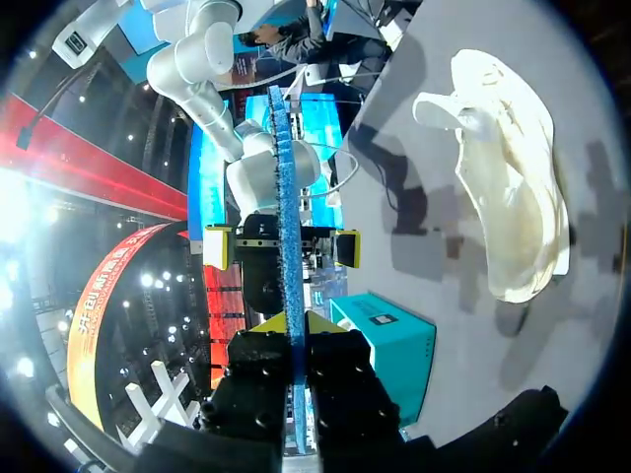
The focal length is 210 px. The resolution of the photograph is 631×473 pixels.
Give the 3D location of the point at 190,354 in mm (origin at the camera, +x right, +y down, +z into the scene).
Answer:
(-3414, 3407, 4600)

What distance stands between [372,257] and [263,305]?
1.644ft

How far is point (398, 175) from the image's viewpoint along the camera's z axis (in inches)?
17.50

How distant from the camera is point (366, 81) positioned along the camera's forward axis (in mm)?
1416

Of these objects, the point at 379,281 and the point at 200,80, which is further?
the point at 379,281

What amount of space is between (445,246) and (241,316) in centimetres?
622.2

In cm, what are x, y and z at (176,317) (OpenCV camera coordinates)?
(-349.9, 216.1, 441.5)

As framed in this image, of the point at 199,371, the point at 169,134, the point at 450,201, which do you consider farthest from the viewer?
the point at 199,371

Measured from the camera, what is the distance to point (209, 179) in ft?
7.59

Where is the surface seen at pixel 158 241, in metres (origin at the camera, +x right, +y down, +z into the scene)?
(-3.553, 0.135, 3.985)

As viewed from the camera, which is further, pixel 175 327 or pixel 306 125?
pixel 175 327

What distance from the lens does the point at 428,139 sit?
12.34 inches

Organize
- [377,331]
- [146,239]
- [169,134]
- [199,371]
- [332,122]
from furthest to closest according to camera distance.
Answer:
[199,371] > [169,134] > [146,239] > [332,122] > [377,331]

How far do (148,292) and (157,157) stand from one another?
3182mm

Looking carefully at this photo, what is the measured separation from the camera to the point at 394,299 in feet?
1.66

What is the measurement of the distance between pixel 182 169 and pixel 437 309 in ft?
19.87

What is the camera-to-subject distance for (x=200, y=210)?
7.511ft

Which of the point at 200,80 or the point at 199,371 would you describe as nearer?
the point at 200,80

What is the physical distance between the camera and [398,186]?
0.45 meters

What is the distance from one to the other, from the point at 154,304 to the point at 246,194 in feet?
16.94

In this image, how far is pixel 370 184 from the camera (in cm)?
61.6

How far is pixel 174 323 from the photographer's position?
4261 millimetres

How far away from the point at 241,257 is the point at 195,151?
2.80m
